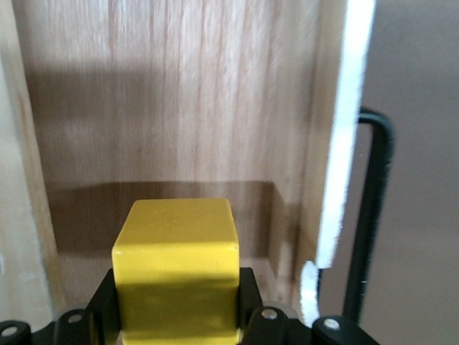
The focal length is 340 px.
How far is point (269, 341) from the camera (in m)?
0.096
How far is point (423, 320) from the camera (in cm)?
39.3
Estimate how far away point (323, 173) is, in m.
0.147
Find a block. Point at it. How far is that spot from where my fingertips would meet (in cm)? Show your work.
Where the fingertips would meet: pixel (180, 283), depth ≈ 16.4 cm
Block: pixel (176, 272), depth ≈ 13.2 cm
Forward = object depth − fingertip depth = 13.2 − 16.4 = -3.2 cm
Right of the fingertips ≈ 0.1 cm
Down from the fingertips ≈ -1.6 cm
Straight-line distance = √(forward² + right² + down²) = √((-3.2)² + 0.1² + (-1.6)²) = 3.6 cm
